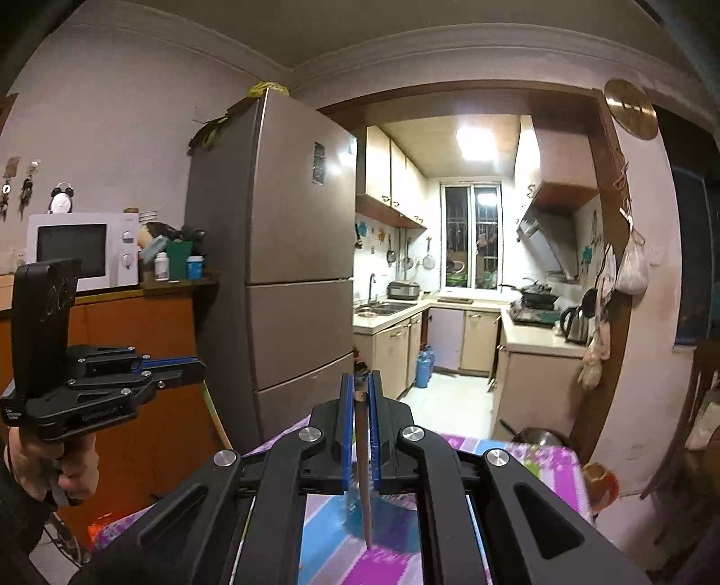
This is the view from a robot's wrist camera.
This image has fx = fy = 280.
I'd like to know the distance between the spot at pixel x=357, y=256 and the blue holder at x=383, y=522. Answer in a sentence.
Measured point to point, the spot at pixel x=357, y=256 and the blue holder at x=383, y=522 are 237.0 cm apart.
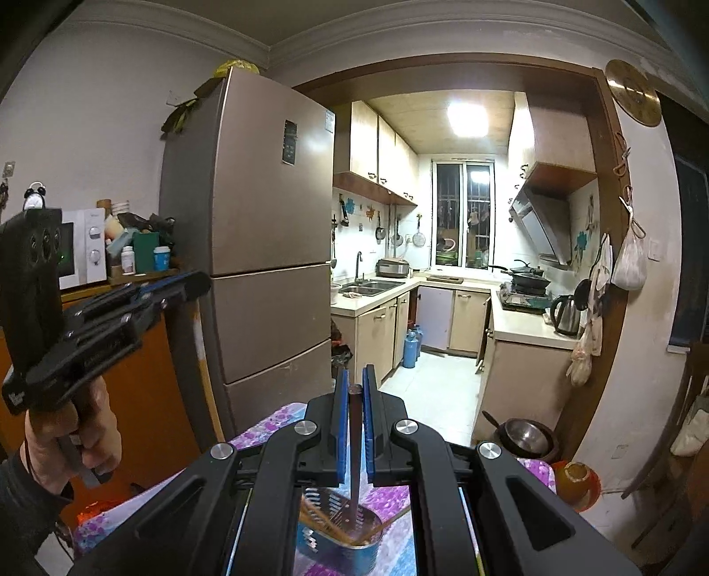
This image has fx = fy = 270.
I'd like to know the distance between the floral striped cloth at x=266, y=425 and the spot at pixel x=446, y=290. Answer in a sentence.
Measured point to point, the floral striped cloth at x=266, y=425 and the spot at pixel x=446, y=290 are 241.8 cm apart.
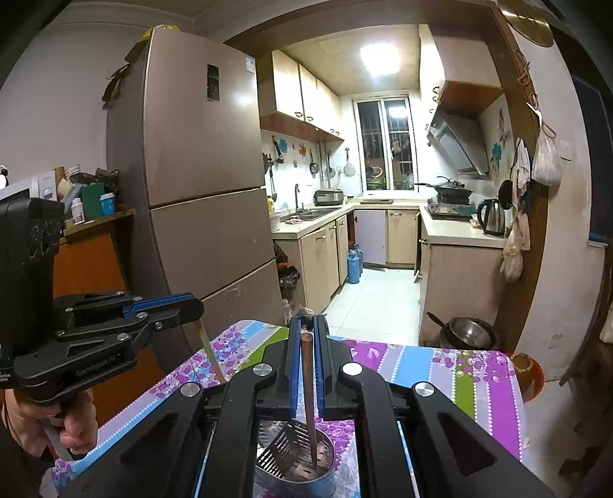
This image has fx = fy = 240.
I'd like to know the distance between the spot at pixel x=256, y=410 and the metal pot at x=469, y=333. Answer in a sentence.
Measured point to point, the spot at pixel x=256, y=410 and the metal pot at x=469, y=333 are 142.4 cm apart.
